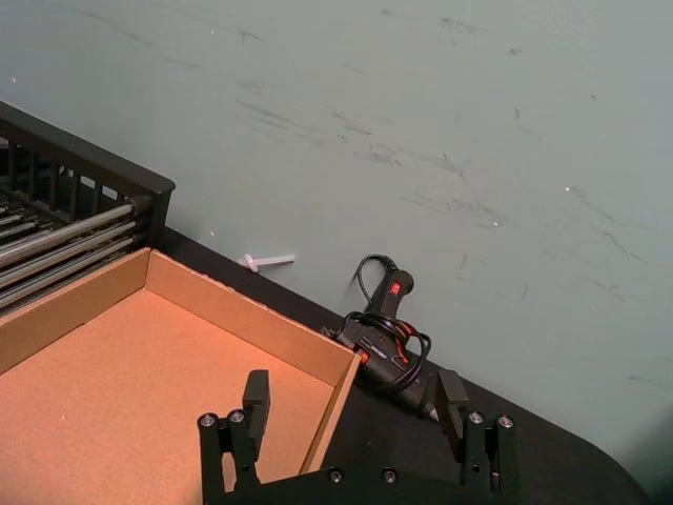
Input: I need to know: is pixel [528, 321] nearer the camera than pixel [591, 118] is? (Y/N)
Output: N.
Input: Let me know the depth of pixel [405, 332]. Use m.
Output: Around 0.361 metres.
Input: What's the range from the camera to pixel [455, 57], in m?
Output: Around 0.330 metres.
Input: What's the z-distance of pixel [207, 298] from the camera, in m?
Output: Around 0.349 metres.
